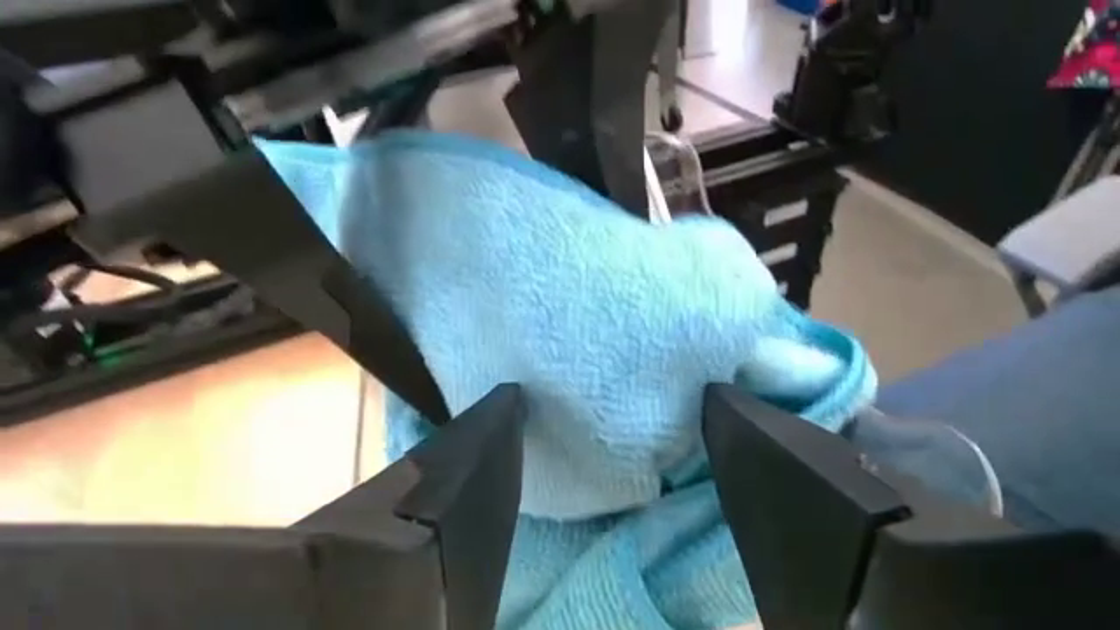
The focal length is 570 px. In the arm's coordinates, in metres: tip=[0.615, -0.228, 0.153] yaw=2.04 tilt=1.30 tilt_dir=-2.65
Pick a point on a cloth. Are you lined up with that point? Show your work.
Cloth: pixel (588, 305)
Where the gripper would land if lowered vertically: (616, 419)
Offset right in the image: about -0.004 m
Offset up in the image: about 0.012 m
Image right, in the arm's axes = (cos(yaw), sin(yaw)) = (cos(2.04), sin(2.04)) = (-0.452, 0.892)
Image up, in the arm's axes = (-sin(yaw), cos(yaw)) = (-0.892, -0.452)
Move = offset right * image right + offset up * image up = -0.004 * (-0.452, 0.892) + 0.012 * (-0.892, -0.452) = (-0.009, -0.009) m
New position = tip + move = (0.615, -0.228) + (-0.009, -0.009) = (0.606, -0.237) m
Length of the move = sqrt((-0.009)^2 + (-0.009)^2) = 0.013 m
Lined up (within 0.02 m)? 0.013 < 0.02, so yes
